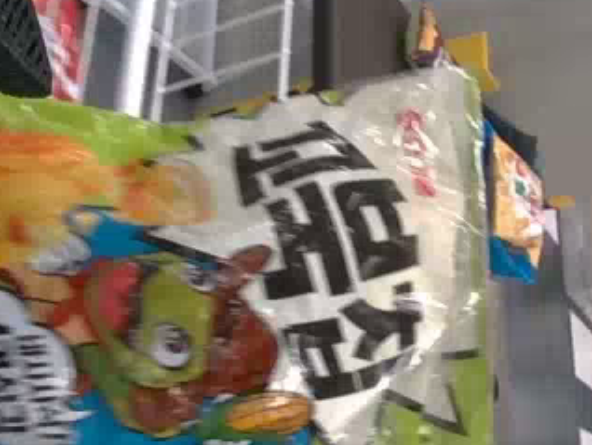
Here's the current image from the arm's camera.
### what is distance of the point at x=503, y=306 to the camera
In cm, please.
It's 441.8 cm away.

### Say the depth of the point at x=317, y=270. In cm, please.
The point at x=317, y=270 sits about 23.2 cm away.

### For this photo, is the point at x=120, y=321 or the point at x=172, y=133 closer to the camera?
The point at x=120, y=321 sits closer.

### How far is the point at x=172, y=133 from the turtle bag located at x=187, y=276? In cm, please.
roughly 7.6 cm

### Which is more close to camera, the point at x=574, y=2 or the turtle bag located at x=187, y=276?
The turtle bag located at x=187, y=276, I think.

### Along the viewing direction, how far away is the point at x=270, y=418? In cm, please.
Looks like 22.6 cm.

